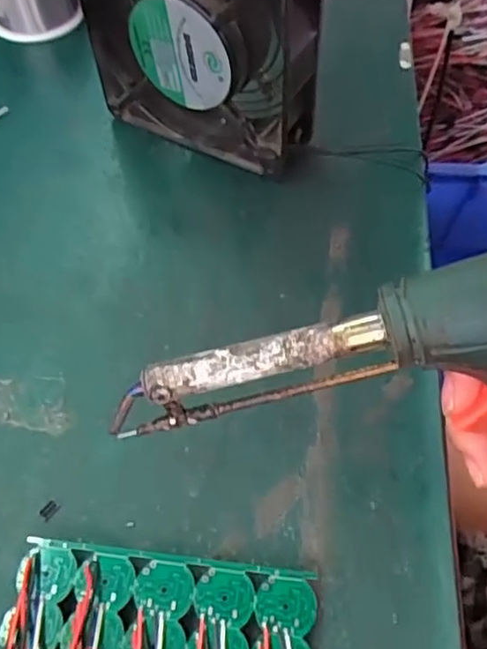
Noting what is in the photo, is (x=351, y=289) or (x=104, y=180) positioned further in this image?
(x=104, y=180)

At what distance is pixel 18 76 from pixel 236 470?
0.313 m

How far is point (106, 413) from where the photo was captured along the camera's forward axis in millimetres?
264

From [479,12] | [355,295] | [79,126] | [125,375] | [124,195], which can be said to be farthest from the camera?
[479,12]

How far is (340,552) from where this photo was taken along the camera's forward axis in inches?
9.20

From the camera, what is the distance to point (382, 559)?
0.763ft

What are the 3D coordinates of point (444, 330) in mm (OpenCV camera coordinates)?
(59, 2, 180)

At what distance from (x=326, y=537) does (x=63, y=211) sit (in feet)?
0.707

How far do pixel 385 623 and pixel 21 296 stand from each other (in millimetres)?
214

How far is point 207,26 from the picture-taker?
0.279m

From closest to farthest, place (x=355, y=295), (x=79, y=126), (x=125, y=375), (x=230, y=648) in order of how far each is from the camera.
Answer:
(x=230, y=648), (x=125, y=375), (x=355, y=295), (x=79, y=126)

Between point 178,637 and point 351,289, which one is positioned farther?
point 351,289

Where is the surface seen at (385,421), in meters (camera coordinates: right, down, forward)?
(0.060, 0.041, 0.257)

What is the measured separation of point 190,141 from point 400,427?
204 millimetres

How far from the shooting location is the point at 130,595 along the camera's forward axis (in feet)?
0.719

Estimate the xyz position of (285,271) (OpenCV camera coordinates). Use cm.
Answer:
(2.1, -2.7, 30.6)

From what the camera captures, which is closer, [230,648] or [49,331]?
[230,648]

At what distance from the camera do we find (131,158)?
1.171ft

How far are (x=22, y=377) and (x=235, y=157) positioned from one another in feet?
0.548

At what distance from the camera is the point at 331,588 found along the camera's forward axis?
0.227 meters

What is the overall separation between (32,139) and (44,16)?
0.118 metres

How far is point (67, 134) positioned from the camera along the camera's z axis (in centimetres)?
36.9

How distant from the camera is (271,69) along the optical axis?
1.098ft
